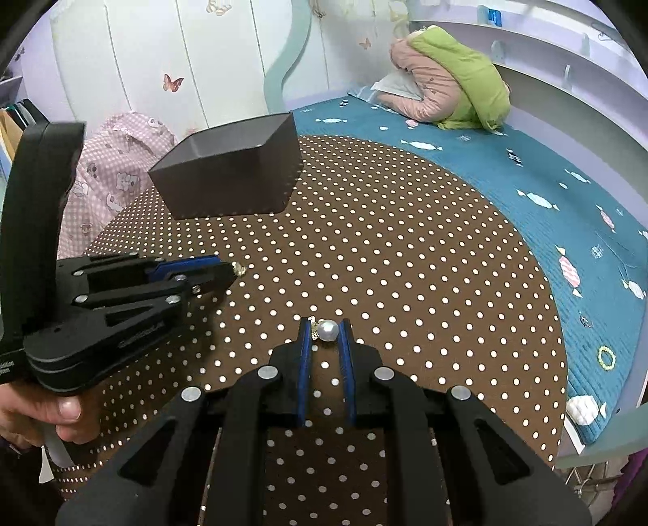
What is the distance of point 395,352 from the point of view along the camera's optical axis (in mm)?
130

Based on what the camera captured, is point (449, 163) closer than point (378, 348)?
No

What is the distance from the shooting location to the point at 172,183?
0.21 metres

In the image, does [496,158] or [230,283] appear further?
[496,158]

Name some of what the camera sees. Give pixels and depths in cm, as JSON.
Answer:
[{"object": "dotted brown tablecloth", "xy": [405, 259], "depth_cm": 17.1}]

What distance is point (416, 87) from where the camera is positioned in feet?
3.19

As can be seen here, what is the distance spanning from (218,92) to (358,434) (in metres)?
1.58

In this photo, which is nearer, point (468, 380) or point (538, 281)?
point (468, 380)

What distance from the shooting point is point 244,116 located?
1263mm

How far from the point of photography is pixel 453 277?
0.507 ft

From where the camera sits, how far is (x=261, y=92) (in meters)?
1.20

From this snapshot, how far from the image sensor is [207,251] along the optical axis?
0.21 m

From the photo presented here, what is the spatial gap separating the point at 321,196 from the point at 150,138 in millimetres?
1118

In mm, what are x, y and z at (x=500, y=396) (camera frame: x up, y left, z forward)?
(-74, -98, 98)

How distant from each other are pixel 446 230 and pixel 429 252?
31mm

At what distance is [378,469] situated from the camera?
0.09 meters

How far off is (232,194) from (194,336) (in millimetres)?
129

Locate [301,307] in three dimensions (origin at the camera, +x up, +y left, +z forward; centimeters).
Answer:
(-2.8, 1.4, 15.9)
